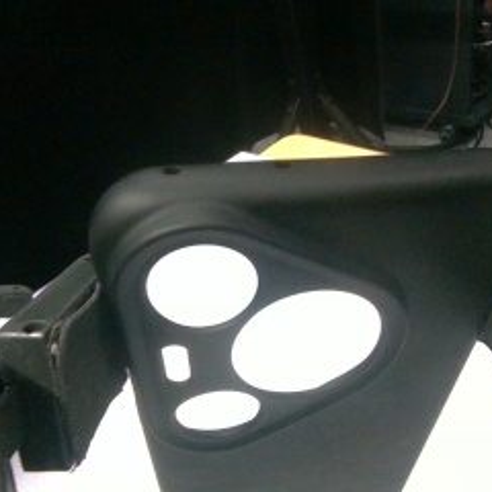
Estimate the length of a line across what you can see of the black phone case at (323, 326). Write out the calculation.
Physical size ≈ 6.9 cm
Endpoints: (126, 337), (486, 317)
Size in pixels = √((486 - 126)² + (337 - 317)²) = 361 px
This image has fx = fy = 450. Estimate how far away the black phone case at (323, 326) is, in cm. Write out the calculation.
Depth = focal length × physical size / size in pixels = 450 × 6.9 / 361 = 8.6 cm
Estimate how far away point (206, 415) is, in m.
0.09
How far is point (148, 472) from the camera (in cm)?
29.8
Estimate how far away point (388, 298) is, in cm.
8.0
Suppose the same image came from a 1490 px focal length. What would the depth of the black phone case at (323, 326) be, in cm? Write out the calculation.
Depth = focal length × physical size / size in pixels = 1490 × 6.9 / 361 = 28.5 cm
